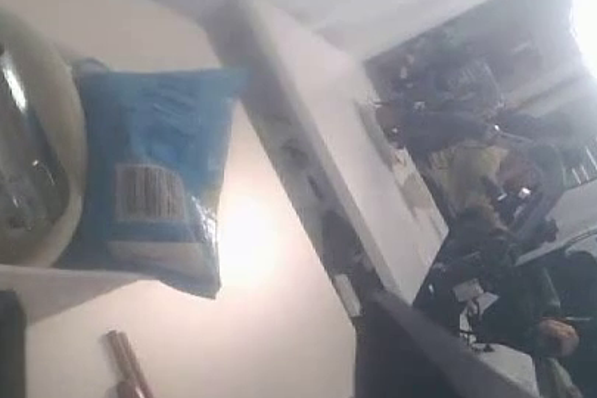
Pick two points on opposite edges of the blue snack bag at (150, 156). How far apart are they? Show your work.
Actual span ≈ 9.8 cm
Endpoints: (137, 271), (161, 72)
Span in the image = √((161 - 137)² + (271 - 72)²) = 200 px
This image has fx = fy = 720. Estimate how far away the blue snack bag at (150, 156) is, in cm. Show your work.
Distance = focal length · actual span / span in the image = 720 · 9.8 / 200 = 35.3 cm
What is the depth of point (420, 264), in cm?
167.2
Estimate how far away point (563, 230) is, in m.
2.071
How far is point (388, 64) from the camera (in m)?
2.786
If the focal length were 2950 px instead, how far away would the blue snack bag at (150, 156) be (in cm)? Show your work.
Distance = focal length · actual span / span in the image = 2950 · 9.8 / 200 = 144.6 cm
